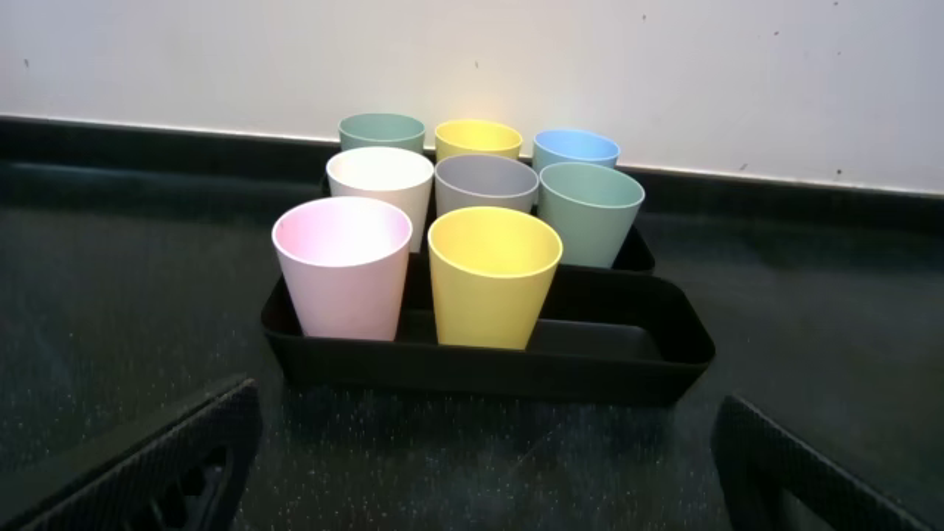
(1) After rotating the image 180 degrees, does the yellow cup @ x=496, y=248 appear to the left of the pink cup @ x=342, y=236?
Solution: yes
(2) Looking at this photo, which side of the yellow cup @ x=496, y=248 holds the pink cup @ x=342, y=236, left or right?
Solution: left
